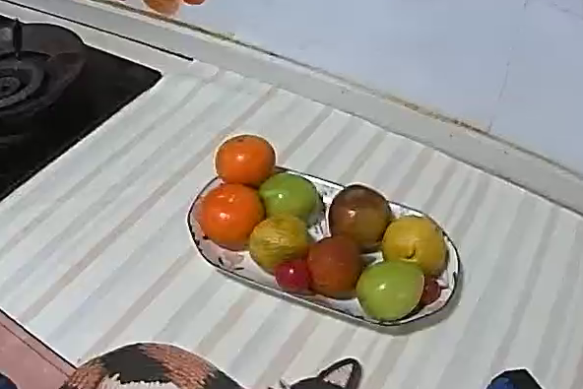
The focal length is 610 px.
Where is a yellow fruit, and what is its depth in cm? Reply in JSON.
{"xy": [415, 245], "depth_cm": 54.2}
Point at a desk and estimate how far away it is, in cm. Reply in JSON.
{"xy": [541, 322], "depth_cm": 55.3}
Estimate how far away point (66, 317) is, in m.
0.553
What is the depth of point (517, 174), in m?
0.686
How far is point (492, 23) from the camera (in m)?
0.602
